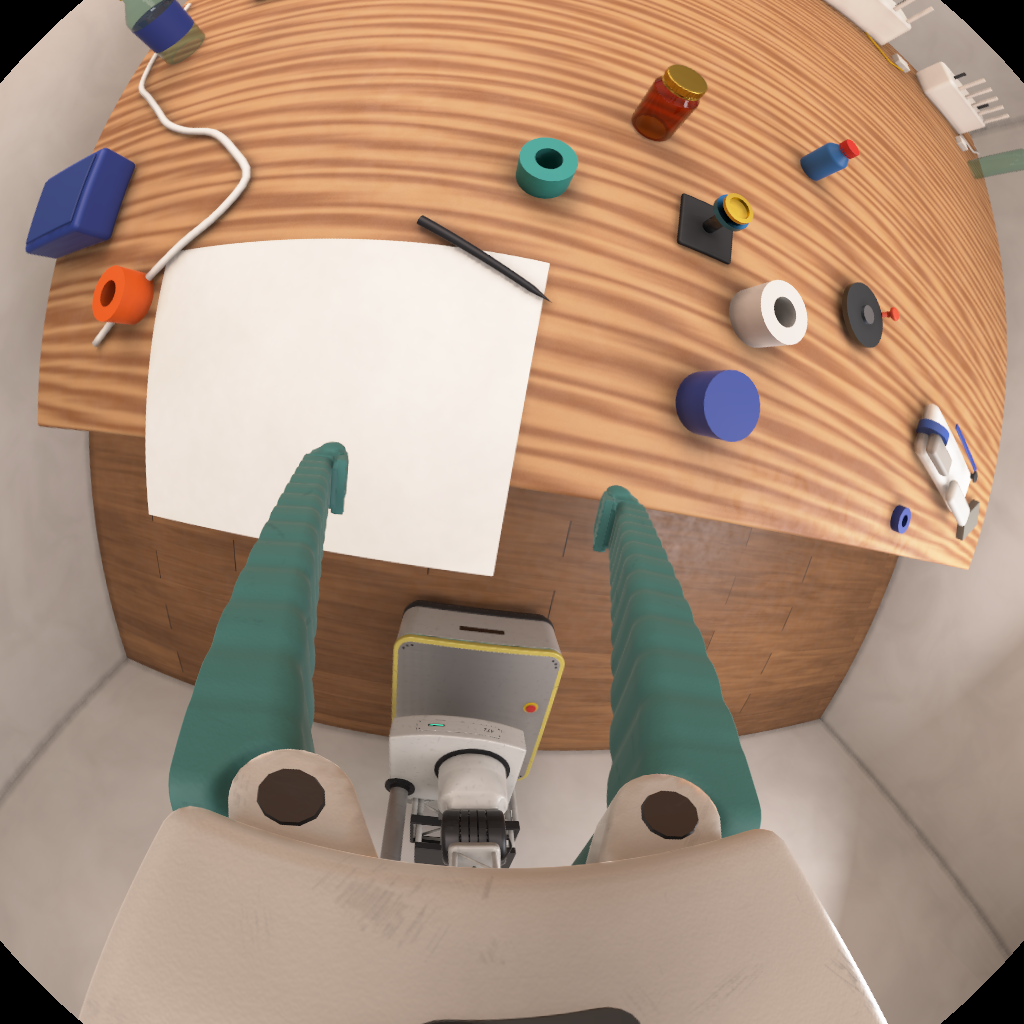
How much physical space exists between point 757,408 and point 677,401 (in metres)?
0.110

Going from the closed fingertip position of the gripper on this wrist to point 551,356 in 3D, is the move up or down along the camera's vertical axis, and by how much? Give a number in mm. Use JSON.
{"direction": "up", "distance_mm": 178}

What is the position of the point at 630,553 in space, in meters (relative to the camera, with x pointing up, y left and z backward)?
(-0.019, -0.055, -0.179)

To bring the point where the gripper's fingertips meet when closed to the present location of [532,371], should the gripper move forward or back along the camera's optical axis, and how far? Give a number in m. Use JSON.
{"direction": "forward", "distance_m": 0.174}

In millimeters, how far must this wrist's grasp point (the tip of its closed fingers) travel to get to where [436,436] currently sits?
210

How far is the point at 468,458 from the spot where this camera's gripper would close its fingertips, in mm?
203

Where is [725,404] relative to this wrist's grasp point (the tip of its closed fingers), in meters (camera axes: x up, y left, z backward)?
(0.116, -0.288, -0.129)

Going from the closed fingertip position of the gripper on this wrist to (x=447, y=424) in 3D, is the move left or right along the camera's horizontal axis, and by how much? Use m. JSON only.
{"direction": "left", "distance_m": 0.050}

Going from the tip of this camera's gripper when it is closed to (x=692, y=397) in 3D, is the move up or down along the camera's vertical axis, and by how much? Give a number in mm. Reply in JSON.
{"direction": "up", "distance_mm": 128}

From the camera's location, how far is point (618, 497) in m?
0.286

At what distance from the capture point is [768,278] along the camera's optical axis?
454 millimetres

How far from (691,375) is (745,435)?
109 mm

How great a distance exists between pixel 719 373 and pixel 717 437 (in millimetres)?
79

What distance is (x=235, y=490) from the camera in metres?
0.477

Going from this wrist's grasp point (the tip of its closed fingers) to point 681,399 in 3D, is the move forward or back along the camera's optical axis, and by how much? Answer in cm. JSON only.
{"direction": "forward", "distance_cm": 18.1}

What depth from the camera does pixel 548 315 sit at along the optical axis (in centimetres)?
45.7

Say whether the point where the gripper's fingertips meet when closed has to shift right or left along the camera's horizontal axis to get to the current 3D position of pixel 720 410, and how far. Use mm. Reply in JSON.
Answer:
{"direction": "right", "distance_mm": 281}

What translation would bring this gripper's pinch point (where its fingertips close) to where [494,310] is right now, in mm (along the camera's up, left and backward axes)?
(230, -8, -146)

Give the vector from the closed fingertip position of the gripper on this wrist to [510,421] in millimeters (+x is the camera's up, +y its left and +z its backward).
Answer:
(97, -27, -187)

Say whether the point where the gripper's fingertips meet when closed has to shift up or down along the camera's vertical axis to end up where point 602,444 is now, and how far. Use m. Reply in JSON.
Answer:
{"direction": "up", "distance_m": 0.073}
